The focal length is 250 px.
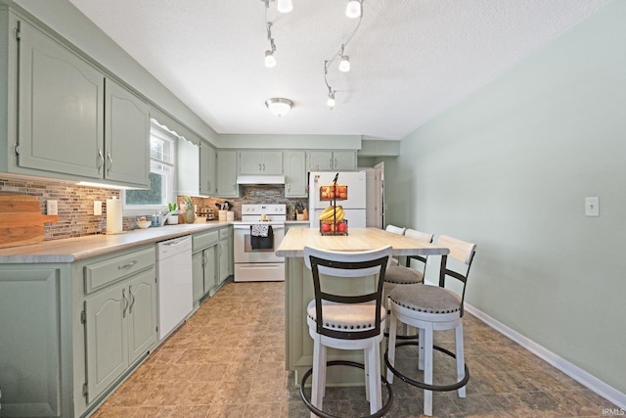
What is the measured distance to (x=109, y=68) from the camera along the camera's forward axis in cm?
175

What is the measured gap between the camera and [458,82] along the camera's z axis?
7.91 ft

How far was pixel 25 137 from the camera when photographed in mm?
1262

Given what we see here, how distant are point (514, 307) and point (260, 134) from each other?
3871mm

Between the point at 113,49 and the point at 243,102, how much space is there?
4.00 ft

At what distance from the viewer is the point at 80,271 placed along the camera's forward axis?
1.26 metres

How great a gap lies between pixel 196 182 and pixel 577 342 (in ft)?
13.3

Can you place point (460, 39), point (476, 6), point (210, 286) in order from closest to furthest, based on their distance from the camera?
point (476, 6), point (460, 39), point (210, 286)

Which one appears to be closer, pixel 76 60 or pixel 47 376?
pixel 47 376

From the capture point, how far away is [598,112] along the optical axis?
60.2 inches

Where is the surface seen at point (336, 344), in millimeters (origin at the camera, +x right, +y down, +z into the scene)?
(110, 618, 1144)

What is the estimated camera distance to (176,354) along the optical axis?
193cm

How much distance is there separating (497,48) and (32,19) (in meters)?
2.90

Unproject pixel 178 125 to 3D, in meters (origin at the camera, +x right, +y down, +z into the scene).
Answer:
(-1.55, -0.96, 2.89)

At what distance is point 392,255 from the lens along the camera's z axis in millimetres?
1188

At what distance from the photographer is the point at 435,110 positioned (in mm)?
3105

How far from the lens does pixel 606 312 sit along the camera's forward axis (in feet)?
4.89

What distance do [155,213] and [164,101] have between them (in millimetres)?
1273

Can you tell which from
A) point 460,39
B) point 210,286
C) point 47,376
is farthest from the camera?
point 210,286

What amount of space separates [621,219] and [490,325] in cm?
137

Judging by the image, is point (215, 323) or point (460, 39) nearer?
point (460, 39)

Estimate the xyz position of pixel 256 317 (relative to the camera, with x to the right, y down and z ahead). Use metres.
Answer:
(-0.58, 1.12, 2.57)

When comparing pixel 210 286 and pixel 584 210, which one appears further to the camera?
pixel 210 286
